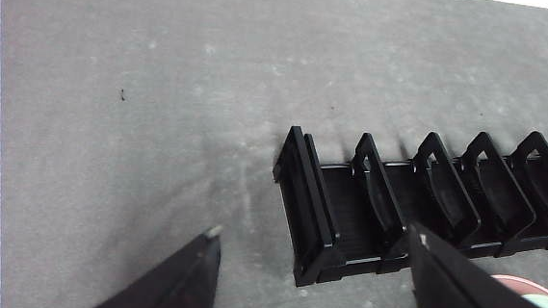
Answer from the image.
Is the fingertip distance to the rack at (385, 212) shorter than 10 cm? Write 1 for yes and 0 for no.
0
